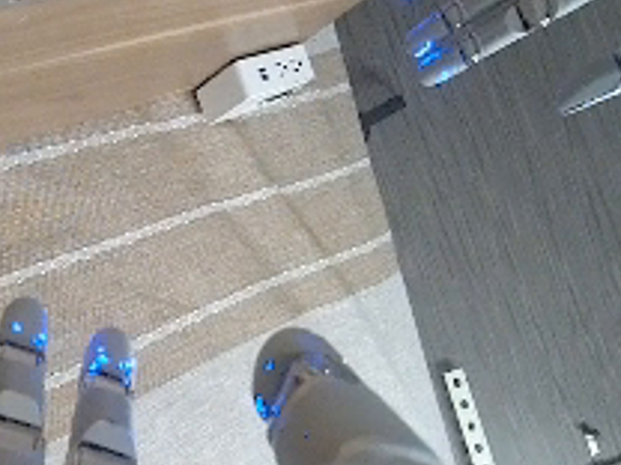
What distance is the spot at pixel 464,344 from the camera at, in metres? 1.556
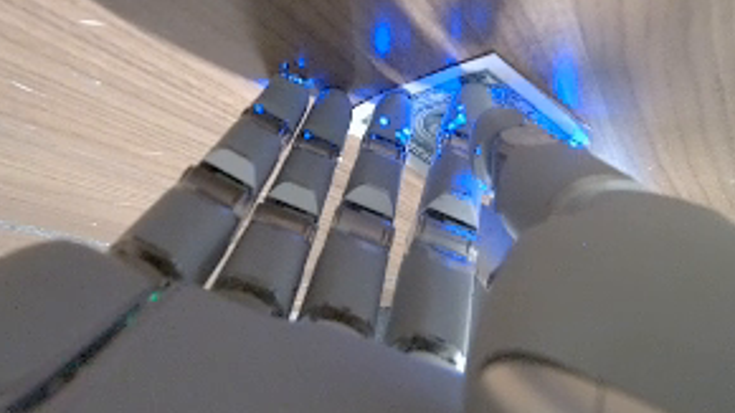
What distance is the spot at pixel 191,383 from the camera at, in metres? 0.064
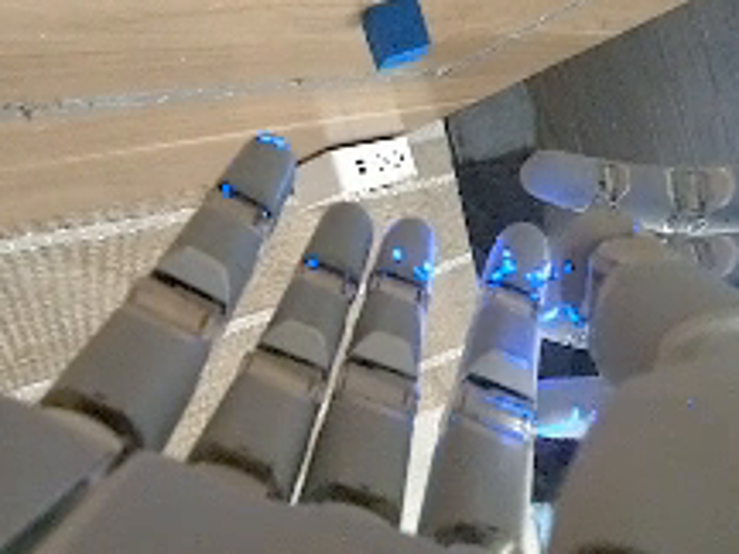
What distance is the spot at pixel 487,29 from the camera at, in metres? 0.519
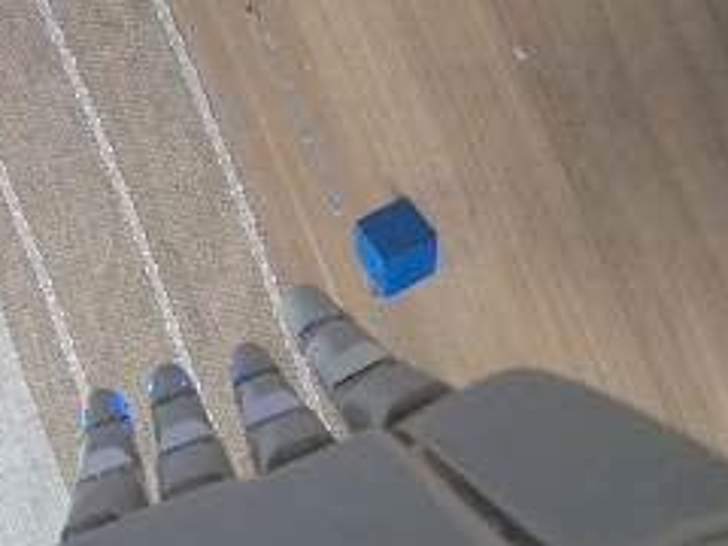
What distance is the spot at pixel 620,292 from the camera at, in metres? 0.214
